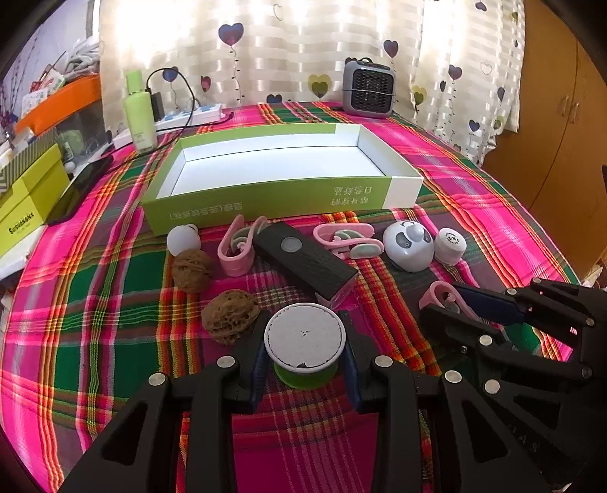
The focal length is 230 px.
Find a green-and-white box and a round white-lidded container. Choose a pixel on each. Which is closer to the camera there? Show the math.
Green-and-white box: pixel (294, 168), depth ≈ 24.4 cm
Round white-lidded container: pixel (304, 338), depth ≈ 9.2 cm
Depths: 9.2 < 24.4
Closer to the camera: round white-lidded container
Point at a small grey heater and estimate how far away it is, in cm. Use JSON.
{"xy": [367, 89], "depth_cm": 38.3}
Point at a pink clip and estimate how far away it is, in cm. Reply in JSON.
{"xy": [235, 266], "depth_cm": 14.1}
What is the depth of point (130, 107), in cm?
23.6
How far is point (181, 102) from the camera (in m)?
0.462
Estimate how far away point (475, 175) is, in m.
0.293
